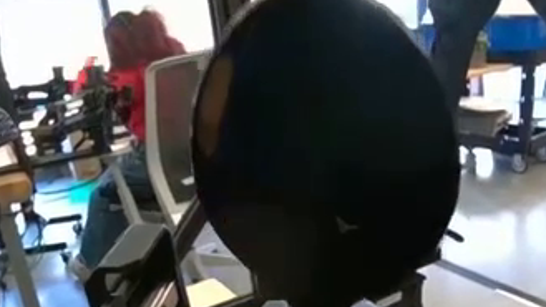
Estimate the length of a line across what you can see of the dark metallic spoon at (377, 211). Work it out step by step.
Physical size ~ 3.6 cm
Edges: (239, 259), (459, 183)
Size in the image = sqrt((459 - 239)**2 + (259 - 183)**2) = 233 px
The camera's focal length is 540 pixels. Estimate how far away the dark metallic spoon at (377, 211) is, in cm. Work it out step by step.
Distance from the camera = focal length * physical size / size in the image = 540 * 3.6 / 233 = 8.3 cm
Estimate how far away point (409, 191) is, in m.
0.08
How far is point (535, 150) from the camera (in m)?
3.50
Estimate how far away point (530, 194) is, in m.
3.23
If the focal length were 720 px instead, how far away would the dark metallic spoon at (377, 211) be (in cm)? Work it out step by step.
Distance from the camera = focal length * physical size / size in the image = 720 * 3.6 / 233 = 11.1 cm
